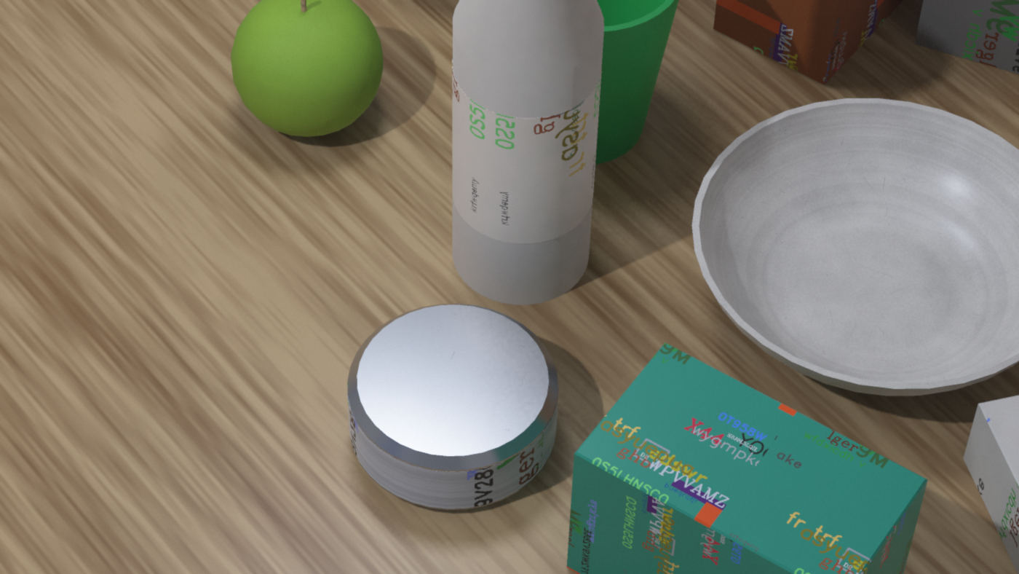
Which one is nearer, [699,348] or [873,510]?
[873,510]

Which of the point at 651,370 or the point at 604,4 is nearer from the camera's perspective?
the point at 651,370

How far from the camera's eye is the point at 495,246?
1013 mm

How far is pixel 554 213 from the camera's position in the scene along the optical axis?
998 mm

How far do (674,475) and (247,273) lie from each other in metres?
0.248

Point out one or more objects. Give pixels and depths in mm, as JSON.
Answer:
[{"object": "bowl", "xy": [867, 245], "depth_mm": 1059}]

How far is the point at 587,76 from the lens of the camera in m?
0.949

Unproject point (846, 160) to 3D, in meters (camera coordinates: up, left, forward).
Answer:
(0.056, -0.150, 1.074)

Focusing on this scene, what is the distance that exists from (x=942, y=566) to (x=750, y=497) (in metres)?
0.117

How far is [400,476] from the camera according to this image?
955 millimetres

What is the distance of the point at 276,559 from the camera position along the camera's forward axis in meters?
0.952

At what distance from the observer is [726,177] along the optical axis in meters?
1.047

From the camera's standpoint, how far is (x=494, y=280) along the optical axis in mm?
1030

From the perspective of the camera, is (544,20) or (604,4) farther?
(604,4)

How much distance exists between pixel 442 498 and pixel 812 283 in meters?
0.199

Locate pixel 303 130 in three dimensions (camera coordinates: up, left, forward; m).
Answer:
(0.070, 0.092, 1.075)

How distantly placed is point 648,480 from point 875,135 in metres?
0.258

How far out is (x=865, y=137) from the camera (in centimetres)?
107.3
